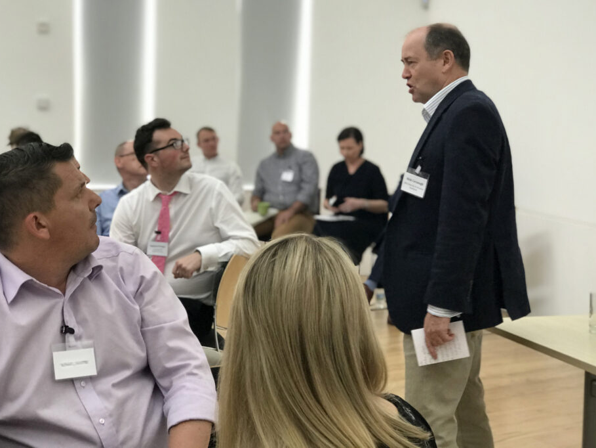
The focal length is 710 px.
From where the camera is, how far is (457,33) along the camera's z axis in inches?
92.8

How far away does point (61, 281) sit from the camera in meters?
1.70

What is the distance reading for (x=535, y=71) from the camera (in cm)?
543

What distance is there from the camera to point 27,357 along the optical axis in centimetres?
159

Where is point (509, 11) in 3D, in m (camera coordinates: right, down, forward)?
(1.73, -1.74, 5.79)

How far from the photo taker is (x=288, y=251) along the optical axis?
1.19 metres

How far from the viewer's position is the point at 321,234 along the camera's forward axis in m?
6.91

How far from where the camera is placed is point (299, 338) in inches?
45.9

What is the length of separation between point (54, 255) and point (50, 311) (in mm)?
130

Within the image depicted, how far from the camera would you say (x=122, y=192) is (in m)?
4.55

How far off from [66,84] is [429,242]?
21.5 ft

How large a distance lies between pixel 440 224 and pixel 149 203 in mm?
1780

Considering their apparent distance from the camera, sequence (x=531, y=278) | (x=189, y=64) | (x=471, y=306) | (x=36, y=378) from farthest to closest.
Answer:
1. (x=189, y=64)
2. (x=531, y=278)
3. (x=471, y=306)
4. (x=36, y=378)

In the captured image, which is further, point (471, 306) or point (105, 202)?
point (105, 202)

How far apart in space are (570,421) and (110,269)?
285cm

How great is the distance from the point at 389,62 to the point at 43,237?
6.65 meters

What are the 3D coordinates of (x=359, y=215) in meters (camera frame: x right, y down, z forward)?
(0.58, -0.08, 6.69)

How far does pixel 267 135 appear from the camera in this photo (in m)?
8.86

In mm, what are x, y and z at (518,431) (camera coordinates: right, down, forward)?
(1111, 1040, 3542)

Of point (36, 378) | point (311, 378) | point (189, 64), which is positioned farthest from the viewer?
point (189, 64)

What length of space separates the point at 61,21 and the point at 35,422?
7087 mm

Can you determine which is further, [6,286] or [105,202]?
[105,202]

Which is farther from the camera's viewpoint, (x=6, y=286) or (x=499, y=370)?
(x=499, y=370)
